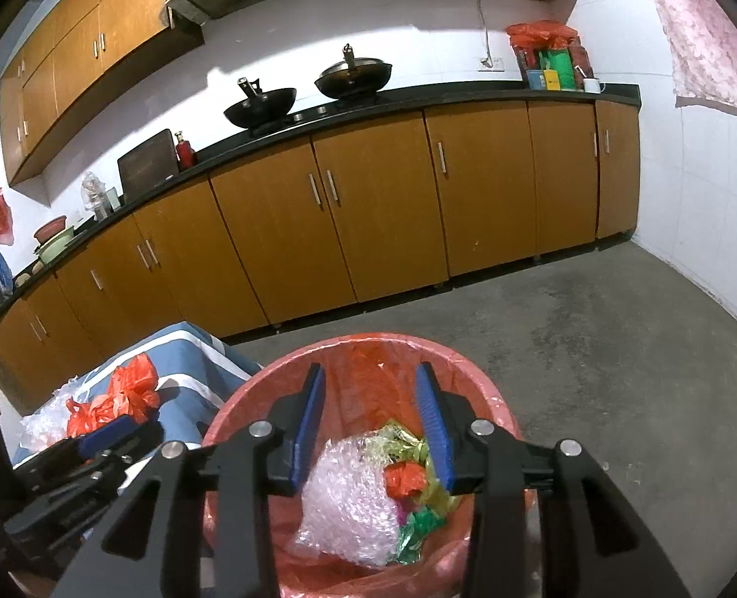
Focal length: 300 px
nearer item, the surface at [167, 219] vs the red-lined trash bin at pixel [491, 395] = red-lined trash bin at pixel [491, 395]
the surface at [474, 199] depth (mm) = 1009
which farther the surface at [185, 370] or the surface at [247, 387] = surface at [185, 370]
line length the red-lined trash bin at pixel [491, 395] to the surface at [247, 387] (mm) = 244
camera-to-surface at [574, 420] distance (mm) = 603
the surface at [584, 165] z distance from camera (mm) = 934
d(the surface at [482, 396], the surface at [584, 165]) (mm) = 1248
